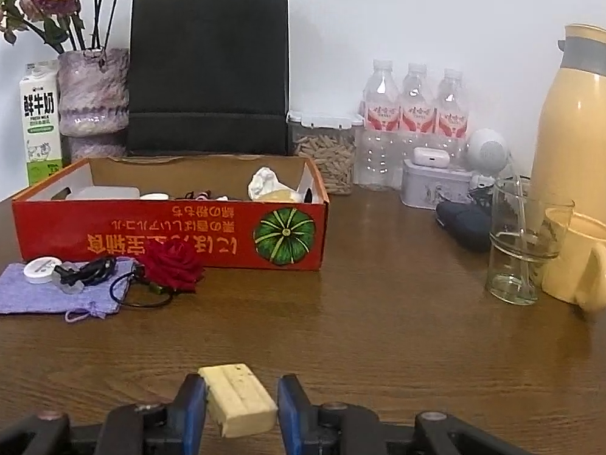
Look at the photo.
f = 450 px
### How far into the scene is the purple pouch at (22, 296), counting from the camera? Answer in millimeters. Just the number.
376

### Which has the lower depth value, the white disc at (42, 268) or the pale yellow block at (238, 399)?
pale yellow block

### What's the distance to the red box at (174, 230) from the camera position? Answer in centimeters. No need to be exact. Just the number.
42

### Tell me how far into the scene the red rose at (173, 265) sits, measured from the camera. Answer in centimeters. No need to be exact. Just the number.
38

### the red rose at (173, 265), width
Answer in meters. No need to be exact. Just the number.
0.06

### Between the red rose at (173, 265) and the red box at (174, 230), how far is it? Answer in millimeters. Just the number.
56

